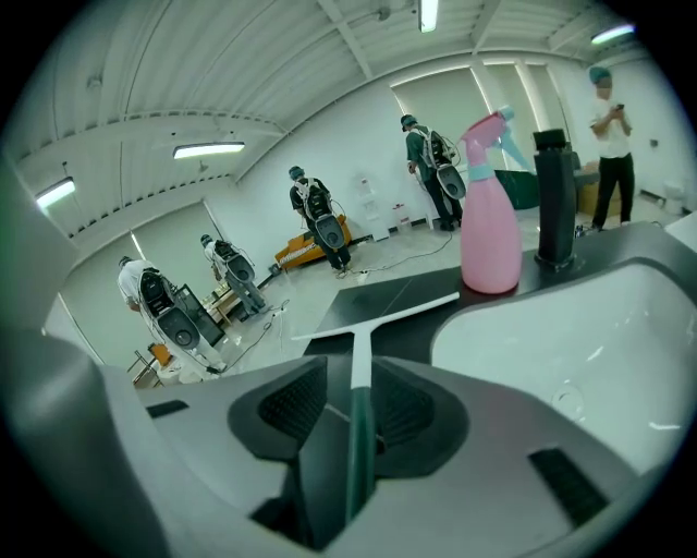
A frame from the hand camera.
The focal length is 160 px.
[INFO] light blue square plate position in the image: light blue square plate not visible
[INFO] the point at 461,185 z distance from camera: 1.6 metres
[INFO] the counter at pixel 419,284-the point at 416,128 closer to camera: the counter at pixel 419,284
